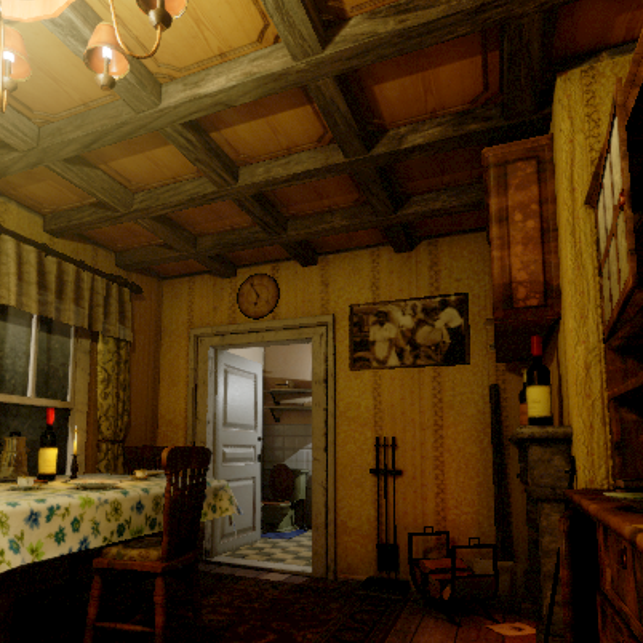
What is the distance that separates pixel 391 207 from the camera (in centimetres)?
385

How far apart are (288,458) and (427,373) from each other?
11.8 ft

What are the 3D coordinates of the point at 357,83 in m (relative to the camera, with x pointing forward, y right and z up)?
(2.78, 0.15, 1.16)

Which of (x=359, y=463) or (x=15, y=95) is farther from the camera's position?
(x=359, y=463)

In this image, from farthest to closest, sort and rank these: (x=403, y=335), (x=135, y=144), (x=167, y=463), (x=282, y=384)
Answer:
(x=282, y=384) → (x=403, y=335) → (x=135, y=144) → (x=167, y=463)

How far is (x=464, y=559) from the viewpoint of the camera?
3.95 m

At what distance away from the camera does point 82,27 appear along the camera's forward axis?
2.16m

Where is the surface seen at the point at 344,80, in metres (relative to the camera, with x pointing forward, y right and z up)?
(2.70, 0.09, 1.15)

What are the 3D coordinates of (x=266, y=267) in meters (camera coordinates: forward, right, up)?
(5.09, -0.57, 0.50)

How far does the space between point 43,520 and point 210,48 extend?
225 centimetres

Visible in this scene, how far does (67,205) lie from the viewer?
12.5 feet

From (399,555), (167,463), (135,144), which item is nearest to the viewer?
(167,463)

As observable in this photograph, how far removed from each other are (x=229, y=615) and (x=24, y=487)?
5.32 feet

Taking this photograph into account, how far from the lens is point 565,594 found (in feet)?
5.50

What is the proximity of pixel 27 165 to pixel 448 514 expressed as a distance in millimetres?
3871

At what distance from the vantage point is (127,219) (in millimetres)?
3822

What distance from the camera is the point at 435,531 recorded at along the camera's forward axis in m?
3.86

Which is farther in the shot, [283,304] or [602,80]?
[283,304]

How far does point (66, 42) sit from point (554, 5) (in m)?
1.96

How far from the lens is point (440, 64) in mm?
2703

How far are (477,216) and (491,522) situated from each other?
7.76 feet

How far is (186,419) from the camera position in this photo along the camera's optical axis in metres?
4.98
